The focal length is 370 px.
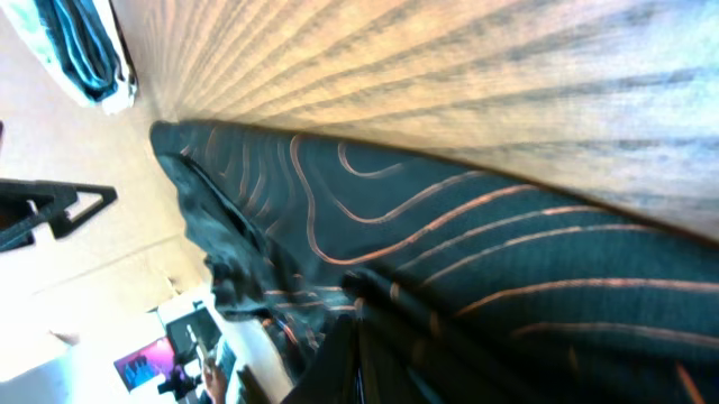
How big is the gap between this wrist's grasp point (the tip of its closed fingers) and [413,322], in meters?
0.017

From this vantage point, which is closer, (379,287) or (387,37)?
(387,37)

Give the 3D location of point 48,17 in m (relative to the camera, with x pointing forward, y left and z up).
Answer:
(0.437, 0.372, 0.222)

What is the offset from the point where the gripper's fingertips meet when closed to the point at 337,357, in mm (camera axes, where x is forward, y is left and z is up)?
(-26, 3, 5)

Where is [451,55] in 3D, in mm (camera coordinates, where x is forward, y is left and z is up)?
(75, -20, 30)

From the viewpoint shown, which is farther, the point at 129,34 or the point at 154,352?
the point at 154,352

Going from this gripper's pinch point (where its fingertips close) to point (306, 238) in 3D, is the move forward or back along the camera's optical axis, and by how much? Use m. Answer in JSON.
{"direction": "forward", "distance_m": 0.051}

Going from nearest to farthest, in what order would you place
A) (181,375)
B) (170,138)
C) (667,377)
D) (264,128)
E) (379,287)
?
(667,377) < (379,287) < (264,128) < (170,138) < (181,375)

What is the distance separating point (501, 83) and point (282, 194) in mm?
108

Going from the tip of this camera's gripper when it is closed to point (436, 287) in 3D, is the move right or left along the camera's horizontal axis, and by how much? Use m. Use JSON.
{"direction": "right", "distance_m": 0.021}

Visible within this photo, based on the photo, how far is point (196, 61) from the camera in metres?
0.226

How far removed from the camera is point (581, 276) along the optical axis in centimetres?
6.5

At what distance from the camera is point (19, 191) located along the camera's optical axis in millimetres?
312

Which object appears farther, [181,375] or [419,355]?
[181,375]

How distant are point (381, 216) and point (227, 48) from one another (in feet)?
0.410

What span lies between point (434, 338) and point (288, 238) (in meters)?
0.084

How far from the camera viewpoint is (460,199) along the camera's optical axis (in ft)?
0.274

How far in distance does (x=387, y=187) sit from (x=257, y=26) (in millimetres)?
88

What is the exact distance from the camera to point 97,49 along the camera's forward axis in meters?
0.466

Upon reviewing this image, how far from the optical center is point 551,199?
0.067 metres

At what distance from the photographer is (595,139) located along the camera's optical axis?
0.190 feet

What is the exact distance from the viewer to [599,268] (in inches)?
2.46

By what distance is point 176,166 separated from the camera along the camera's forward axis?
0.916 feet

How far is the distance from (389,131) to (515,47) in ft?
0.134

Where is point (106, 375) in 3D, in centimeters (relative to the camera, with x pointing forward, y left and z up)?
(276.9, 192.2, -134.4)

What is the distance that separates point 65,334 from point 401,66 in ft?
3.403

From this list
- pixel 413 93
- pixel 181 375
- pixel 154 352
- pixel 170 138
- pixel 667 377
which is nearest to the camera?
pixel 667 377
